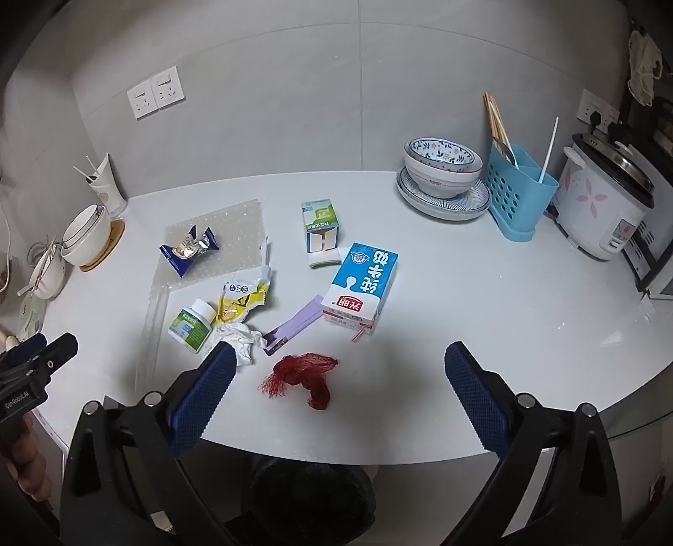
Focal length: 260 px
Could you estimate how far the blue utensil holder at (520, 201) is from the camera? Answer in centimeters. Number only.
35.5
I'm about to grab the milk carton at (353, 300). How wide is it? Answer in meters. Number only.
0.068
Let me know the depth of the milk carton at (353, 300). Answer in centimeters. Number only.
30.0
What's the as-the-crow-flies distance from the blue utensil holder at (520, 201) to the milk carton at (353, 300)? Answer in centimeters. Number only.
33.2
